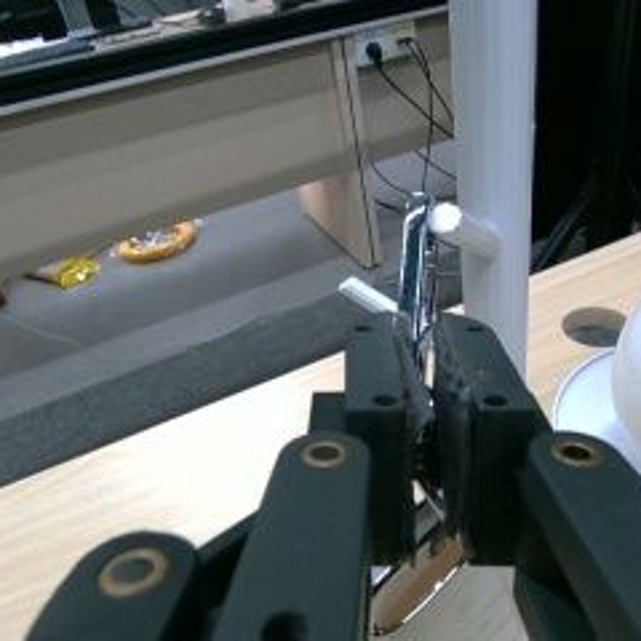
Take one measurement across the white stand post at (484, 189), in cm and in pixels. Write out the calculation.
Real span ≈ 2.1 cm
Opposite edges: (458, 189), (530, 189)
Apparent span = 530 - 458 = 72 px
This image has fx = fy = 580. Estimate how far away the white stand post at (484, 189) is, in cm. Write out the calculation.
Distance from the camera = focal length · real span / apparent span = 580 · 2.1 / 72 = 16.9 cm
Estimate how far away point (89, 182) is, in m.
1.334
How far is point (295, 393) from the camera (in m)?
0.408
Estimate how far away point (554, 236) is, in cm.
143.9
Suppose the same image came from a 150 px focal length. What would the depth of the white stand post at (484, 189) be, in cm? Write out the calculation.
Distance from the camera = focal length · real span / apparent span = 150 · 2.1 / 72 = 4.4 cm
